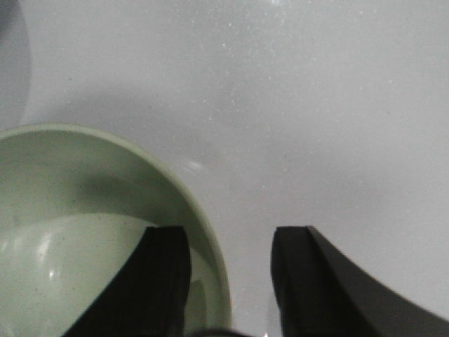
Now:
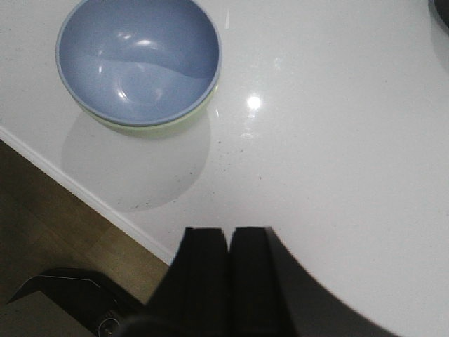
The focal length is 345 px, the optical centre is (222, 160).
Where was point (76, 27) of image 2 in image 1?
out of view
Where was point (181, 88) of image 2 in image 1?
hidden
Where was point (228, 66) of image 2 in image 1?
[244, 162]
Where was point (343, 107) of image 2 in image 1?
out of view
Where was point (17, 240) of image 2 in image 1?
hidden
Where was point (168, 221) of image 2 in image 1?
out of view
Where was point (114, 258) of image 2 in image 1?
hidden
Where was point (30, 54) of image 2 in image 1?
out of view
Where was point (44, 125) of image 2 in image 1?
out of view
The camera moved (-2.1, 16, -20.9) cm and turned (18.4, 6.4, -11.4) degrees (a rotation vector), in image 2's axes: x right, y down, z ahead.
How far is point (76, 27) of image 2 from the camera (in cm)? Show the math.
In image 1: out of view, so can't triangulate
Estimated depth ≈ 29.8 cm
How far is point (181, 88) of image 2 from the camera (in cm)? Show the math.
In image 1: hidden, so can't triangulate
Estimated depth ≈ 33.9 cm
